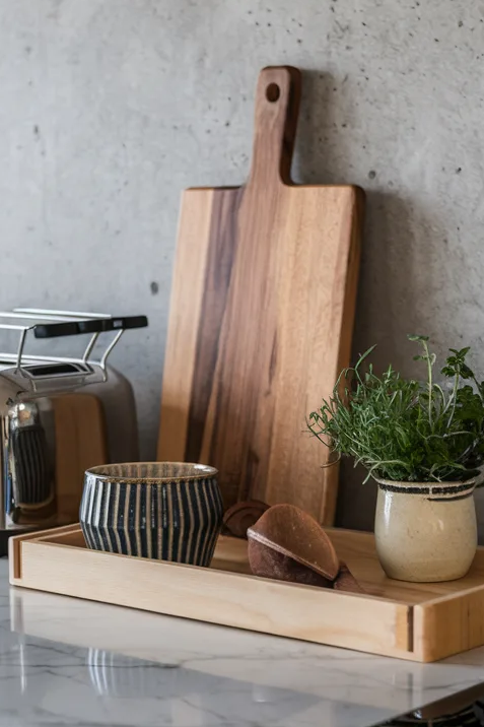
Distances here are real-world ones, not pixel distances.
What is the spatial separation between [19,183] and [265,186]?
0.40 metres

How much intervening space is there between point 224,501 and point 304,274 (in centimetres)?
26

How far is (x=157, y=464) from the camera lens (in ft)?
4.49

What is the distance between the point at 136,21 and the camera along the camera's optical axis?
1.59 meters

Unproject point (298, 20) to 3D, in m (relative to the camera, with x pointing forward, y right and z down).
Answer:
(1.46, 0.06, -0.36)

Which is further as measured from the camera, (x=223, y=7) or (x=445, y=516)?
(x=223, y=7)

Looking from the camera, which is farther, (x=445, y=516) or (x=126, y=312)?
(x=126, y=312)

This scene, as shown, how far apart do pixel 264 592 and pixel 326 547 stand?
0.41 feet

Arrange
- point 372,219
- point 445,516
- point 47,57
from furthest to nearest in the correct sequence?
point 47,57 → point 372,219 → point 445,516

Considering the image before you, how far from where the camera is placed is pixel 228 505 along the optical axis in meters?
1.46

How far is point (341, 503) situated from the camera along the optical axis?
1.47 m

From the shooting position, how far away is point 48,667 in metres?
1.02

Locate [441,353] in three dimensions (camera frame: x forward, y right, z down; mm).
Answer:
(1393, 200, -10)

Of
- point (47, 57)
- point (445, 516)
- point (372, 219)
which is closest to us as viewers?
point (445, 516)

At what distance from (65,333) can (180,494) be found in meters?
0.28

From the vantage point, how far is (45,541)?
4.25 feet

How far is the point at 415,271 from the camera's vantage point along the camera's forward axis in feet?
4.59

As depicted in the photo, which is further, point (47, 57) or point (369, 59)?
point (47, 57)

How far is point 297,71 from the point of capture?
4.71ft

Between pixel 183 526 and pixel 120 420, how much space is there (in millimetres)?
329

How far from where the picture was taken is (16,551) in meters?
1.27

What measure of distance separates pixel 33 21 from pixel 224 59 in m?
0.30

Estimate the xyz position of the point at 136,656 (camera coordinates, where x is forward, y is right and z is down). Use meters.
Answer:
(1.05, -0.08, 0.22)
